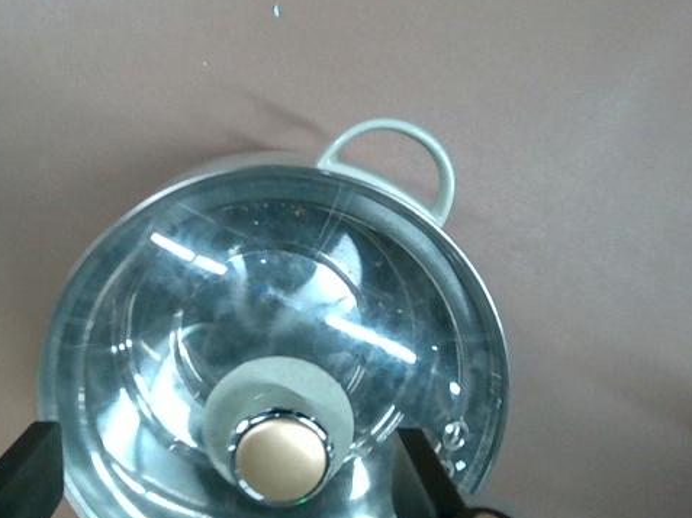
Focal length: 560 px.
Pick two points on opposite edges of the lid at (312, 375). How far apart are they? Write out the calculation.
Actual size ~ 23.6 cm
Edge pixels: (41, 375), (505, 375)
Size in pixels = 505 - 41 = 464 px
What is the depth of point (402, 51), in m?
0.391
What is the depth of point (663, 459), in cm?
44.8
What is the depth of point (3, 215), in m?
0.405
